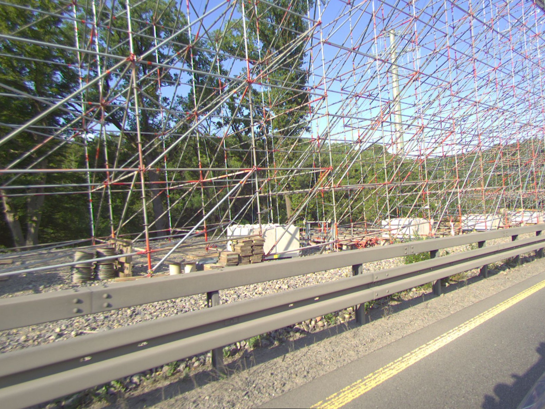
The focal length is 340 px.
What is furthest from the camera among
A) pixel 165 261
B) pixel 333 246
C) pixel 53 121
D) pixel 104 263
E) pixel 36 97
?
pixel 53 121

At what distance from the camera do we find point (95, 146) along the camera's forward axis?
2968 cm

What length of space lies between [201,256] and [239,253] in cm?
291

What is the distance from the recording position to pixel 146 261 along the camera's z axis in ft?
31.5

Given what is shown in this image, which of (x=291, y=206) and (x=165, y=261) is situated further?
(x=291, y=206)

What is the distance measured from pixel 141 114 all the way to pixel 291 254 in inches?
208

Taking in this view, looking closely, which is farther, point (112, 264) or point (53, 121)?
point (53, 121)

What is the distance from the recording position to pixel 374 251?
10668 millimetres

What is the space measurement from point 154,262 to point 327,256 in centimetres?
479

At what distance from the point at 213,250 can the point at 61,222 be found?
817 inches

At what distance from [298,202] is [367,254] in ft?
63.8

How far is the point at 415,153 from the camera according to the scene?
698 inches

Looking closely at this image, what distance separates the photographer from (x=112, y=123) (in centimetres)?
2884

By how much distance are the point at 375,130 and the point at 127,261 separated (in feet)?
26.9

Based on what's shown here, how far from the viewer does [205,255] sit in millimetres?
10324

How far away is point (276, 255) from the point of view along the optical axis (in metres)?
9.38

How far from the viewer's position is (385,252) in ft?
33.9

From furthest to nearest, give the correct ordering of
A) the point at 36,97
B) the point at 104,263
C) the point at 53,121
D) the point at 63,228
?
the point at 63,228 > the point at 53,121 > the point at 104,263 > the point at 36,97

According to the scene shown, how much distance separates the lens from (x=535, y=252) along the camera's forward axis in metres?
8.86

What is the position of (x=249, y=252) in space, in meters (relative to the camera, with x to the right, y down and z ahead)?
(-0.51, 1.04, 7.59)

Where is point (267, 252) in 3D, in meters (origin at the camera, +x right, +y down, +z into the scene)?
(-0.12, 1.24, 9.03)

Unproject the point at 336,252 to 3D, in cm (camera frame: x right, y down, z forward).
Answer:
(180, 130, 947)
